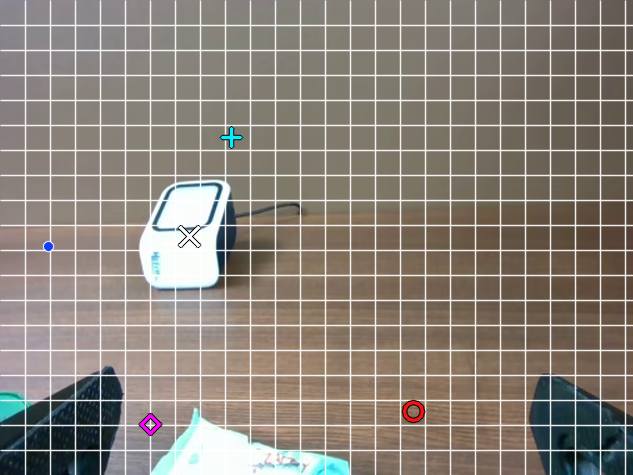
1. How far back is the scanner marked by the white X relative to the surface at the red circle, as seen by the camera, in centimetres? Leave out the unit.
16.5
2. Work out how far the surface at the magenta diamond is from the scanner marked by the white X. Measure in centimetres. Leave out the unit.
20.6
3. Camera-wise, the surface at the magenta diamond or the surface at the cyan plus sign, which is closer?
surface at the magenta diamond
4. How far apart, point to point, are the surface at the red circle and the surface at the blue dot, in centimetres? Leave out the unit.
58.6
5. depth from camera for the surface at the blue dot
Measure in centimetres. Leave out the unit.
64.0
